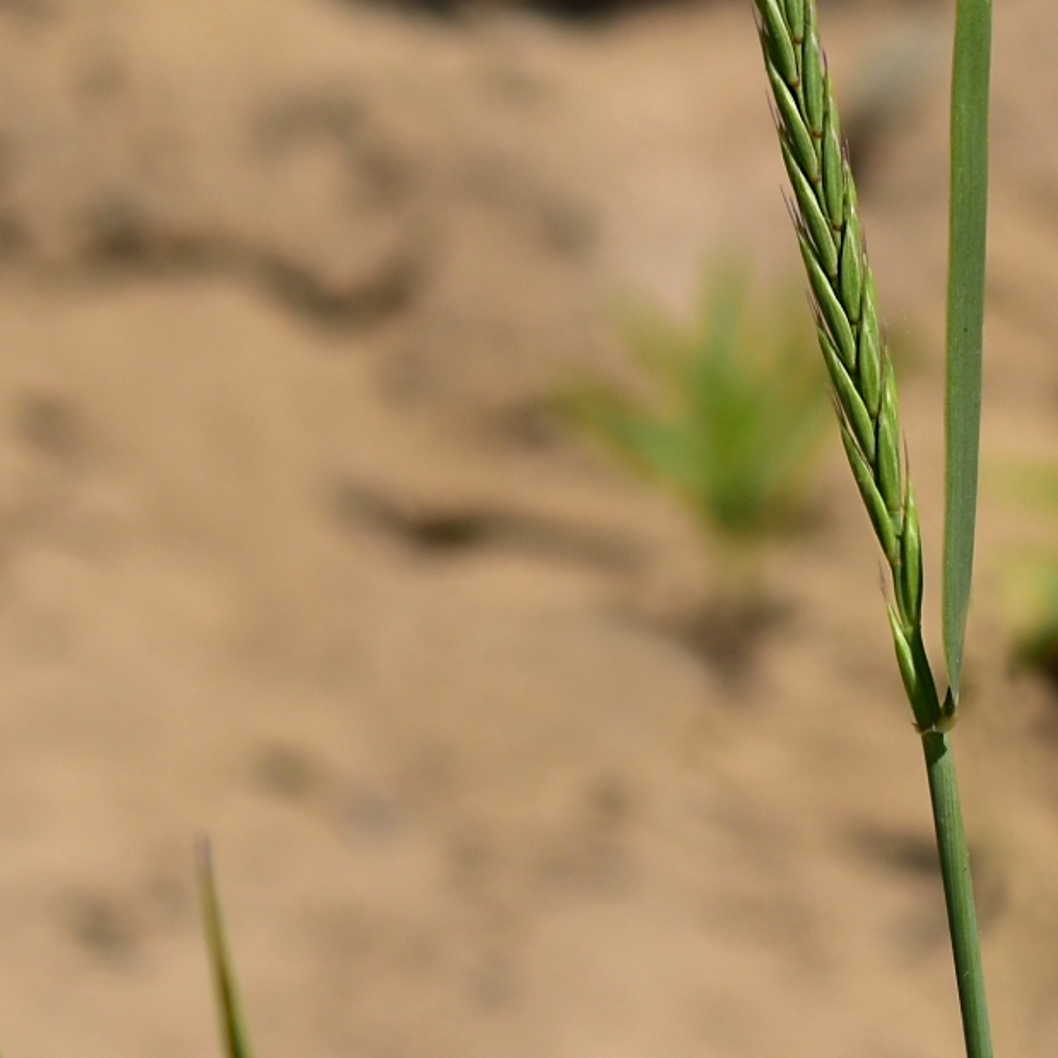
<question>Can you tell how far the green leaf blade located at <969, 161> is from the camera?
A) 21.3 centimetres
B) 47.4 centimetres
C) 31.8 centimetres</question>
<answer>A</answer>
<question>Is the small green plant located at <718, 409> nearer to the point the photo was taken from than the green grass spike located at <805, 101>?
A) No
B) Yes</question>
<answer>A</answer>
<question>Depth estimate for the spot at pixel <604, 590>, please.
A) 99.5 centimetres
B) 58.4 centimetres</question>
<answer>B</answer>
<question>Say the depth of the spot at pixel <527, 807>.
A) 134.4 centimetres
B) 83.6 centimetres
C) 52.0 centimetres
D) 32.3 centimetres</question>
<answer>C</answer>
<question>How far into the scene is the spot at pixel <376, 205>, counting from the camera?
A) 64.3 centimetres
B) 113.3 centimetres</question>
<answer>A</answer>
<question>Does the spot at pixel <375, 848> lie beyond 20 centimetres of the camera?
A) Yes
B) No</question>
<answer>A</answer>
